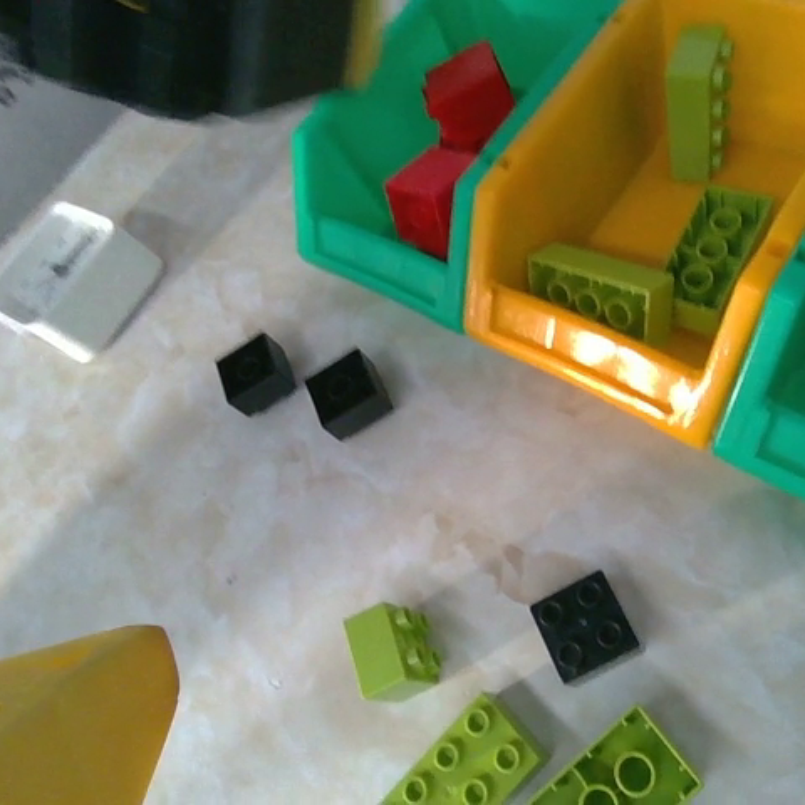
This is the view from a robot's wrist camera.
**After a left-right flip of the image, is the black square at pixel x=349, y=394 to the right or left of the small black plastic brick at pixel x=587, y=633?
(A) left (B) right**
(B) right

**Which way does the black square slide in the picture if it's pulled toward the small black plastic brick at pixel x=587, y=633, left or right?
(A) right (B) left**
(A) right

